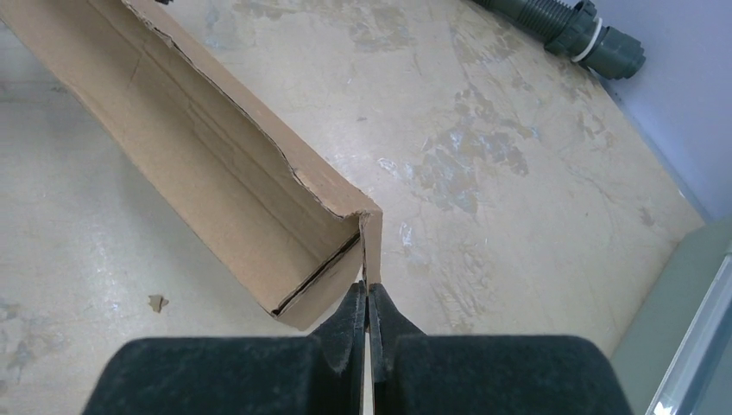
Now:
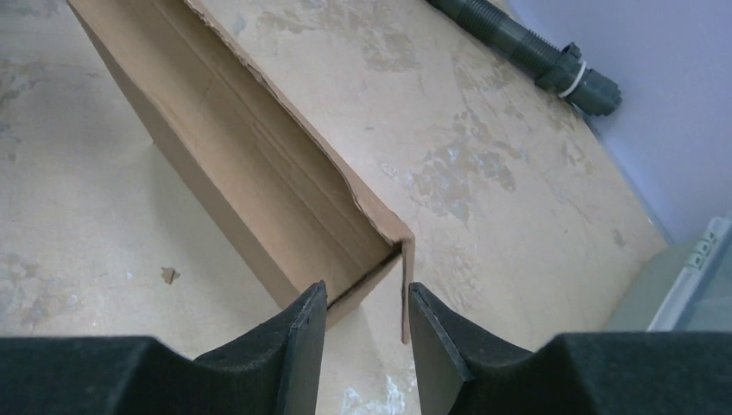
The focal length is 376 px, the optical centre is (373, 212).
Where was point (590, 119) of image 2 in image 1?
[608, 84]
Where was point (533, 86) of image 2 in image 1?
[542, 51]
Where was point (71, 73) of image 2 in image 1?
[35, 90]
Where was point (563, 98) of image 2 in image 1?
[577, 63]
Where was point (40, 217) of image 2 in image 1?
[16, 252]
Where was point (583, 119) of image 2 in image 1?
[600, 84]
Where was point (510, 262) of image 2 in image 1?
[525, 255]
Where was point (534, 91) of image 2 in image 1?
[544, 57]
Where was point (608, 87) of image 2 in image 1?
[629, 46]
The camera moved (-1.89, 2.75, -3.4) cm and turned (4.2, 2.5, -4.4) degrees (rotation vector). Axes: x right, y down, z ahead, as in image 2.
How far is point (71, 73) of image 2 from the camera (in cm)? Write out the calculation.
Same point in image 1: (35, 90)
Lens distortion: small
Without the rotation = (35, 90) rotated by (-4.2, -2.5, 4.4) degrees = (22, 89)
Disparity in x = 22 - 71 = -49 px
Pixels from centre = 22 - 373 = -351 px
Depth = (focal length * move right - pixels from centre * move ahead) / disparity = (376 * (-1.89) - (-351) * (-3.4)) / (-49) = (-710.64 - 1193.4) / (-49) = -1904.04 / (-49) = 38.9 cm
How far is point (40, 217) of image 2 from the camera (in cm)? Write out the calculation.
Same point in image 1: (16, 252)
Lens distortion: small
Without the rotation = (16, 252) rotated by (-4.2, -2.5, 4.4) degrees = (-23, 253)
Disparity in x = -23 - 40 = -63 px
Pixels from centre = -23 - 373 = -396 px
Depth = (focal length * move right - pixels from centre * move ahead) / disparity = (376 * (-1.89) - (-396) * (-3.4)) / (-63) = (-710.64 - 1346.4) / (-63) = -2057.04 / (-63) = 32.7 cm
